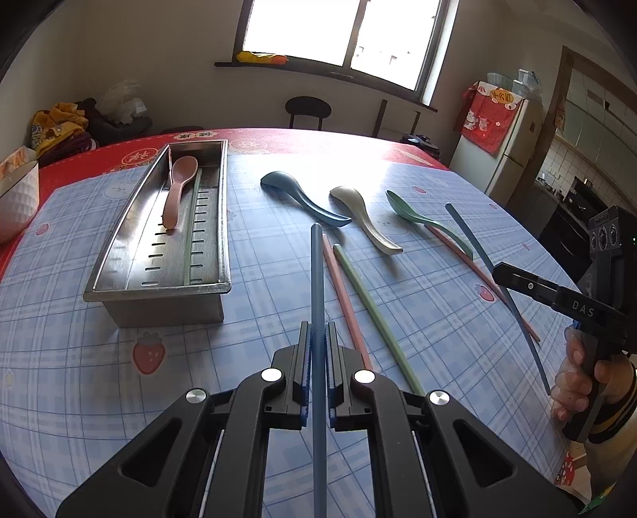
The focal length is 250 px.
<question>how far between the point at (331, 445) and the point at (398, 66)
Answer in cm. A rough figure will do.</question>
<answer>200</answer>
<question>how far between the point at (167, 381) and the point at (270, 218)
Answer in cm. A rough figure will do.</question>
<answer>18</answer>
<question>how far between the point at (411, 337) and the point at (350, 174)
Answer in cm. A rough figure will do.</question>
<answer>30</answer>
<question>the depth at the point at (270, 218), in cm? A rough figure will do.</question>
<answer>25</answer>
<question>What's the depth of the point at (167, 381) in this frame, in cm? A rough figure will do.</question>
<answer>11</answer>
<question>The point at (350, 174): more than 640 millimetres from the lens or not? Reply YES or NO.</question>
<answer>NO</answer>
